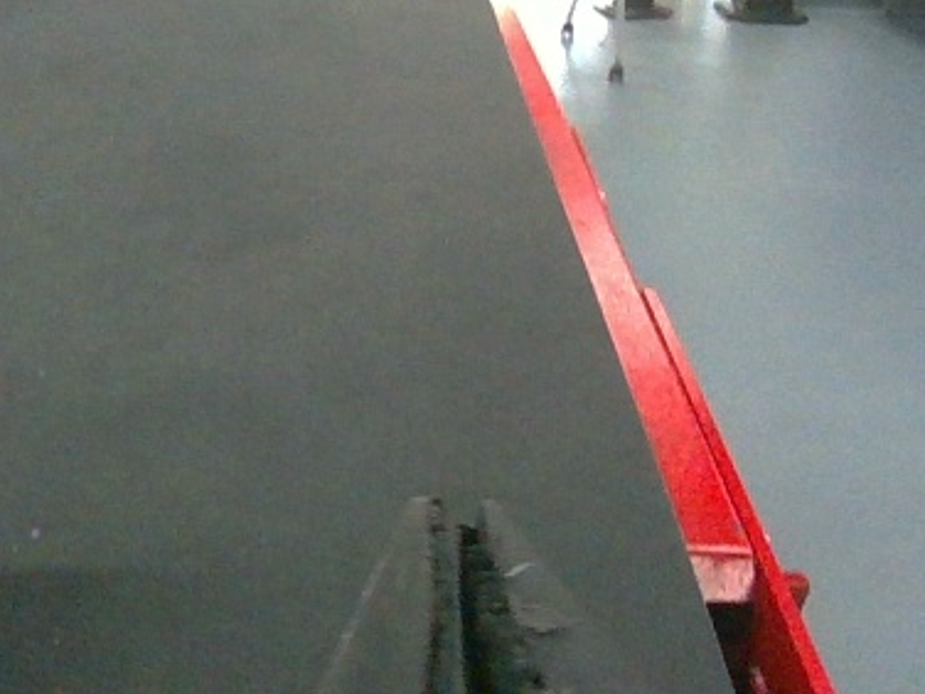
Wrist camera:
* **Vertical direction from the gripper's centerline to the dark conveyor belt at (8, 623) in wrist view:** Down
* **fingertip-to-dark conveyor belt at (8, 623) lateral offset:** Left: 15.0cm
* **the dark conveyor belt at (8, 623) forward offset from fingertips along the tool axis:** 19.7cm
